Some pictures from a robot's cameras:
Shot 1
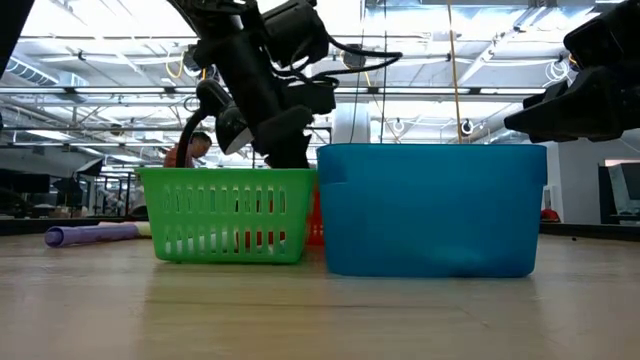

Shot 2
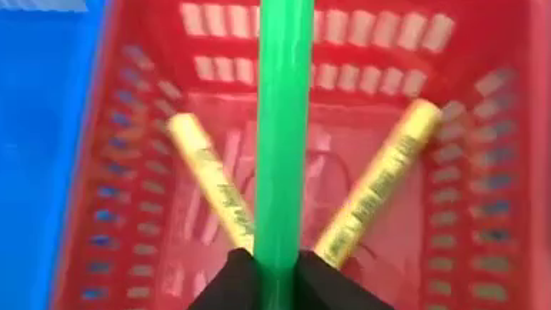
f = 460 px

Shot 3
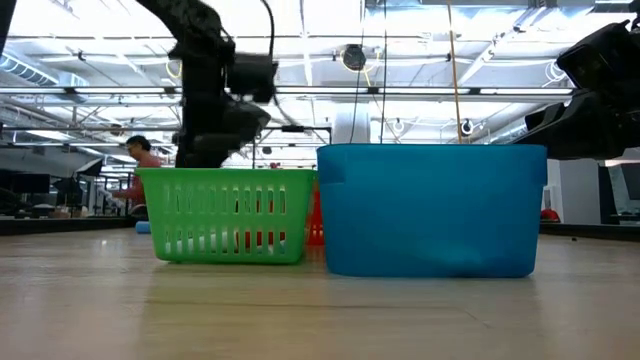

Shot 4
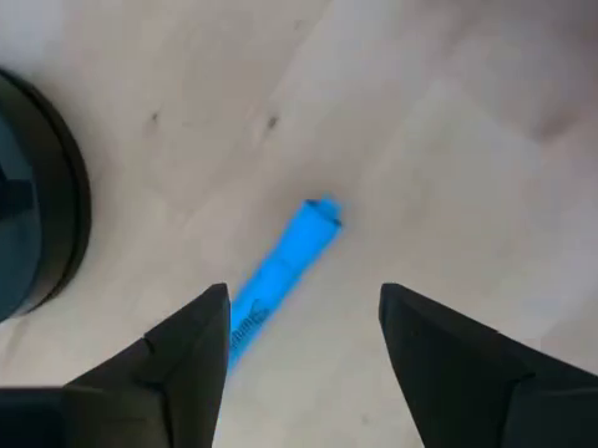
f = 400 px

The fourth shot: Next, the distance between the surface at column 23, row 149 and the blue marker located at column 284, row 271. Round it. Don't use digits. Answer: four inches
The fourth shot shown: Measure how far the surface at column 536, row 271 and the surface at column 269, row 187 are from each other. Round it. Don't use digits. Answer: four inches
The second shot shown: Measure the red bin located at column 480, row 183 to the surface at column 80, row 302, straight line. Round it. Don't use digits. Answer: four inches
